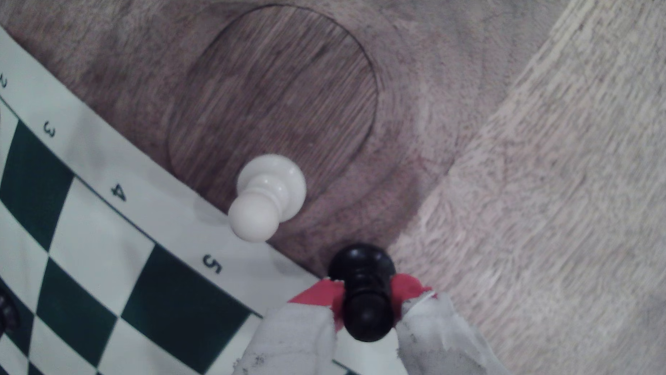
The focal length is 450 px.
Depth estimate for the surface at <621, 255>, please. A rough figure will do. Answer: 5 inches
Does the black pawn at <367, 294> or the surface at <549, 290> sit farther from the camera? Answer: the surface at <549, 290>
How much distance separates the camera from the surface at <253, 184>? A rough figure will do. Answer: 4 inches
